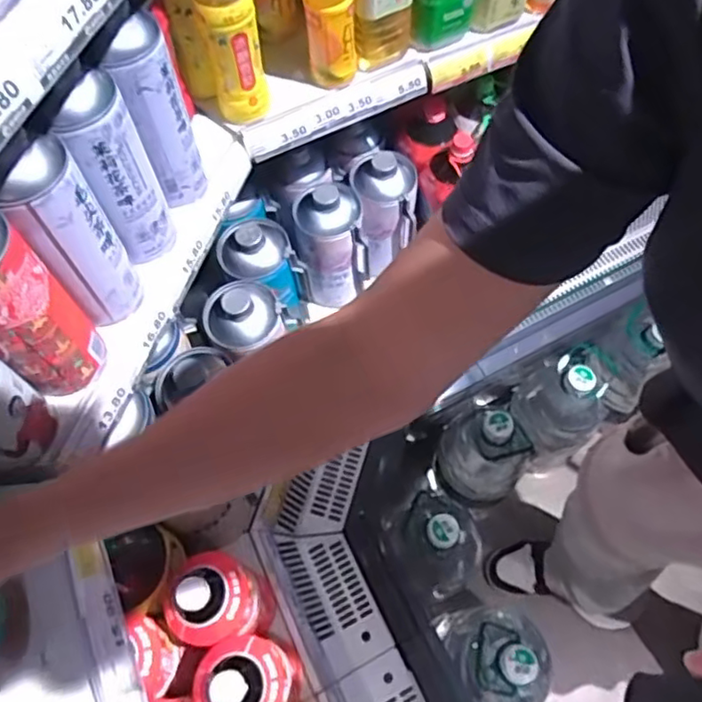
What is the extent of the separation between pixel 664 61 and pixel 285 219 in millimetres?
842

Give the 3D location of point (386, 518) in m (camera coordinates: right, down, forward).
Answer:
(0.060, 0.278, 1.087)

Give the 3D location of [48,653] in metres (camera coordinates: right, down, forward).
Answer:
(-0.246, 0.243, 0.539)

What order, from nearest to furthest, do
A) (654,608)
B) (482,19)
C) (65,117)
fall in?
(65,117)
(482,19)
(654,608)

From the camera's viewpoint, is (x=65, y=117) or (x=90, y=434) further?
(x=90, y=434)

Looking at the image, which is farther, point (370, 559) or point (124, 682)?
point (370, 559)

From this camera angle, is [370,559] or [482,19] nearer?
[482,19]

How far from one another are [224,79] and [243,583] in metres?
0.577

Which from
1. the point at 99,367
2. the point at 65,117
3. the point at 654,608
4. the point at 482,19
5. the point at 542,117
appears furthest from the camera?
the point at 654,608

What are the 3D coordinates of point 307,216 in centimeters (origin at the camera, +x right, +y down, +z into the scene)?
(-7.0, -21.6, 97.4)

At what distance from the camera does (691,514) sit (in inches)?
23.21

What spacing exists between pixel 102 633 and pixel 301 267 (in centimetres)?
55.5

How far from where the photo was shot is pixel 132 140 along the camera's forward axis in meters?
0.566

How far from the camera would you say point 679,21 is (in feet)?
0.635

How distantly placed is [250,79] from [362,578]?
790 mm

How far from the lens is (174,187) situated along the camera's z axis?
692 mm

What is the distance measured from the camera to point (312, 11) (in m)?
0.687

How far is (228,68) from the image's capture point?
27.47 inches

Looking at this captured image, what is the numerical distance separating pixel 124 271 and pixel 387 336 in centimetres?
38.0

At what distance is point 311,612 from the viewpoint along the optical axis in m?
1.029

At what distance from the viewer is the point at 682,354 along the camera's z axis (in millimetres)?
385

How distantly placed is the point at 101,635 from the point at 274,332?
1.442 feet

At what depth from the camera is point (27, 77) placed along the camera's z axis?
40.0 centimetres
